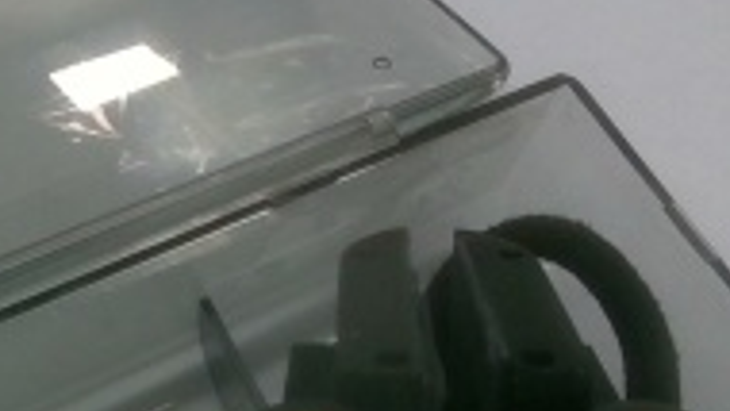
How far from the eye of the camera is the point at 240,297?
13.0cm

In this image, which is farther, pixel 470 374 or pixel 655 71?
pixel 655 71

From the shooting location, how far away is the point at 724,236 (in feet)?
0.57

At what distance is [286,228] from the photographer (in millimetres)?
120

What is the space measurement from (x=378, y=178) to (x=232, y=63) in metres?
0.06

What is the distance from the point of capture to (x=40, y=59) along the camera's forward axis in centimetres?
16.2

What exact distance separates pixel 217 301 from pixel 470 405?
2.21 inches

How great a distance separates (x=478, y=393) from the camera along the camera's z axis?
8.1 cm

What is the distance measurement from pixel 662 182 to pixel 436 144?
76 mm

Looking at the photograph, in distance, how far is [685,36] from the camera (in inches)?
7.84

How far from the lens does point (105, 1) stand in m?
0.17

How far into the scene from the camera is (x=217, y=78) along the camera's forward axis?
0.549 feet

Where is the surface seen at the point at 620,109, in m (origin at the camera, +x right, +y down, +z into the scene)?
(0.056, -0.021, 0.184)

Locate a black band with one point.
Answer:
[601,301]

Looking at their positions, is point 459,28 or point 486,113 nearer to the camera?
point 486,113

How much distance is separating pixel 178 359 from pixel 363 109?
64 millimetres

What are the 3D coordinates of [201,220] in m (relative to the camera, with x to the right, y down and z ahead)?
(-0.021, 0.002, 0.109)
